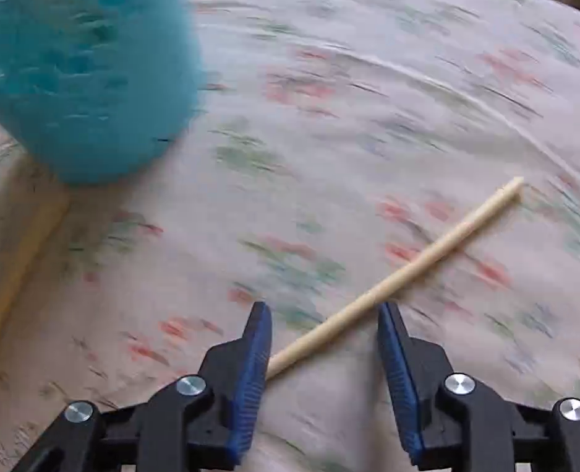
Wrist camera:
Report the point-to-point distance between point 86,26 and point 67,346. (in m) Answer in JSON. Answer: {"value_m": 0.115}
Give me the depth of point 67,346. (in m) Answer in JSON. Answer: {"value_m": 0.121}
For this image, determine the depth of point 317,276. (in m) Answer in JSON. Answer: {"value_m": 0.125}
Next, the distance between point 345,403 and point 317,276. (in m) Answer in JSON. Answer: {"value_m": 0.042}
What's the z-distance of point 80,344 from the camera? (in m) Answer in JSON. Answer: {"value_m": 0.121}
Depth of point 345,403 from the viewer? (in m) Answer in JSON. Answer: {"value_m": 0.106}
